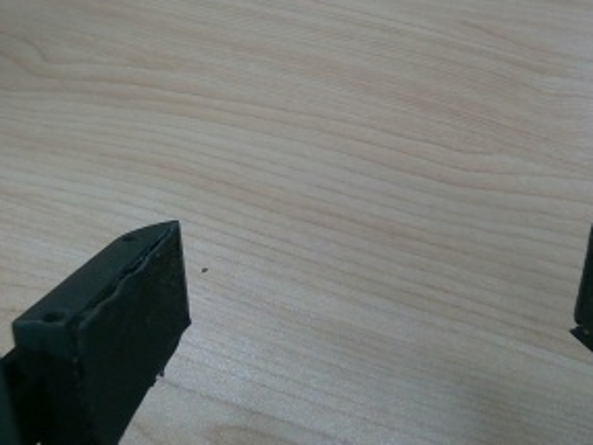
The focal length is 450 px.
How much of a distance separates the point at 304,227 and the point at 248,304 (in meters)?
0.034

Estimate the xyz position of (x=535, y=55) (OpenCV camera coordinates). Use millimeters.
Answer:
(117, -82, 209)

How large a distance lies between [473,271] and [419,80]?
0.338 ft

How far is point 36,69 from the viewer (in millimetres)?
234

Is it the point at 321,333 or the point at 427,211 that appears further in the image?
the point at 427,211

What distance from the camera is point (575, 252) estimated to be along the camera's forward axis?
0.142 m

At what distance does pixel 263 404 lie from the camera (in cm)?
12.6

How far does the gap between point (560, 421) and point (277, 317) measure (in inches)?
3.28

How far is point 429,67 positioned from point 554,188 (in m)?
0.086

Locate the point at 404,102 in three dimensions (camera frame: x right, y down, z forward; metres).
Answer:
(0.048, -0.053, 0.195)

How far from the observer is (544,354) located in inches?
4.90

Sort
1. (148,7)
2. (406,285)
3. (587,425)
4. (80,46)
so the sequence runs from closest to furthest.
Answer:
(587,425) < (406,285) < (80,46) < (148,7)

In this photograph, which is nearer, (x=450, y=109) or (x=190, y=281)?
(x=190, y=281)

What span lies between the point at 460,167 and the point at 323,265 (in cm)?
6.8

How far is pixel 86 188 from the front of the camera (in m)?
0.181

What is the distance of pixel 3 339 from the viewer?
0.145 m

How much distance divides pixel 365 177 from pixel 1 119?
0.539ft

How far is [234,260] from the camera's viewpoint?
0.155m

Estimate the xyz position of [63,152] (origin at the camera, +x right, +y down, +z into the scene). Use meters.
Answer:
(-0.095, -0.029, 0.195)

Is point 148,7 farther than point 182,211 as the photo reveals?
Yes

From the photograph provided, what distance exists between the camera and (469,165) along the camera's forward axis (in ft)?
0.558

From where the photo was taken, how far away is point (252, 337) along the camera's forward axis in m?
0.138

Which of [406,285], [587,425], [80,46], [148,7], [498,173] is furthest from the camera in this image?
[148,7]
